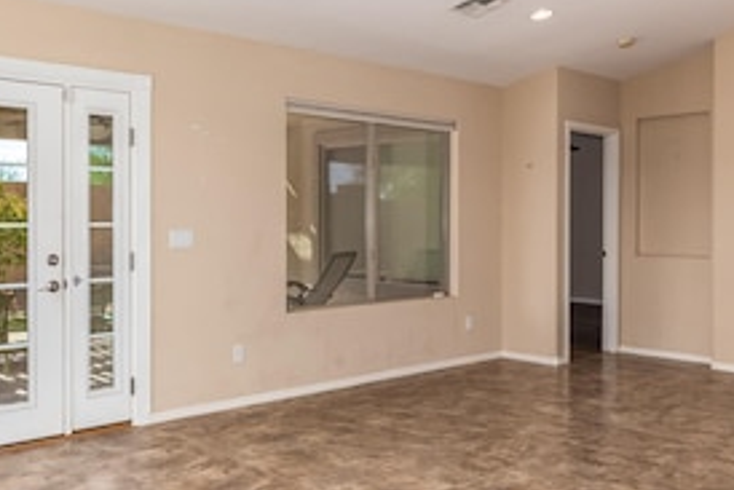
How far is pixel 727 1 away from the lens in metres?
6.06

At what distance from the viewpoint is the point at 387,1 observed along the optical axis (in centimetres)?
534

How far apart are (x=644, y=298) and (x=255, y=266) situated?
4.22 m

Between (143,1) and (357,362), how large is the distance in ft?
10.6

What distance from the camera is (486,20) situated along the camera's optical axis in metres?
5.89

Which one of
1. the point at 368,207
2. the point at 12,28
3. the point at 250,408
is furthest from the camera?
the point at 368,207

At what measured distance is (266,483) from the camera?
4077 millimetres

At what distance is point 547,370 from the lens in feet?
23.3

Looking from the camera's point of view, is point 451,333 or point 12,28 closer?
point 12,28

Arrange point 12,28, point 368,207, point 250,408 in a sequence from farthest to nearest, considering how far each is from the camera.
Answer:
point 368,207 → point 250,408 → point 12,28

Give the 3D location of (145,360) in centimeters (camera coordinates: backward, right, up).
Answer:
(-516, -141, -74)

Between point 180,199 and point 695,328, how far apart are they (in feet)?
16.5

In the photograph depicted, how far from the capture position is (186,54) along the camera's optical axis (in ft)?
17.5

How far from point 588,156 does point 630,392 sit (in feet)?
17.5

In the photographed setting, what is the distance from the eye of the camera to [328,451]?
4654 millimetres

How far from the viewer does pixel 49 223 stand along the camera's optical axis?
4715 millimetres

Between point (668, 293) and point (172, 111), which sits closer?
point (172, 111)

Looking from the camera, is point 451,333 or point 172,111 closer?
point 172,111

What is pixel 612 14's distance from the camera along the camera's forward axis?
6050mm

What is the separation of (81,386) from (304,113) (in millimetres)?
2562

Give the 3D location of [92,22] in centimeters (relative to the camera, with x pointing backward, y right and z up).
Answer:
(-488, -166, 135)

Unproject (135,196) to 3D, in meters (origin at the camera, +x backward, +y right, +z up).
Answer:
(-5.07, -1.46, 0.30)

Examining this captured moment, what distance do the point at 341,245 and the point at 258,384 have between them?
1424 mm
